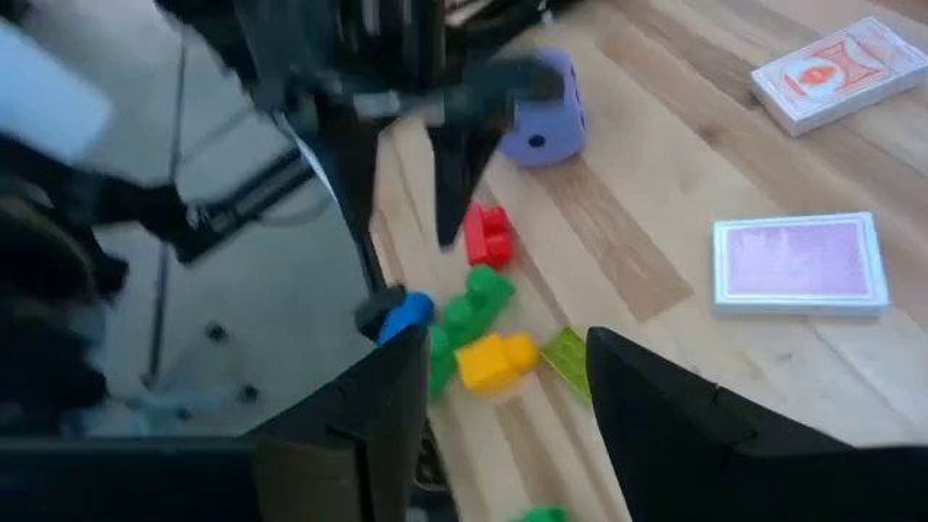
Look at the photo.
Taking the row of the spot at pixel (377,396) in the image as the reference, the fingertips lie above it.
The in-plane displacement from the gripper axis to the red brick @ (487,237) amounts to 0.4 inches to the right and 2.8 inches down.
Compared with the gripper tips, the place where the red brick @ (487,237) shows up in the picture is higher.
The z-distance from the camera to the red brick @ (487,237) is 16.7 inches.
